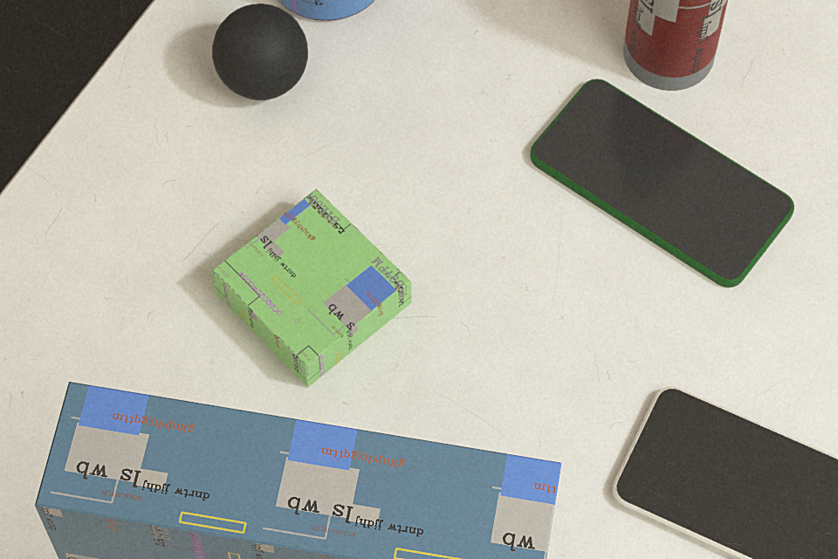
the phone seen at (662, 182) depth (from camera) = 4.1ft.
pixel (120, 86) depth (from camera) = 4.2ft.
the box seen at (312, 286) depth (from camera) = 3.9ft.
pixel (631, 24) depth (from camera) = 4.1ft.
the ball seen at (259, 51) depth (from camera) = 4.0ft.
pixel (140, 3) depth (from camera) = 7.7ft.
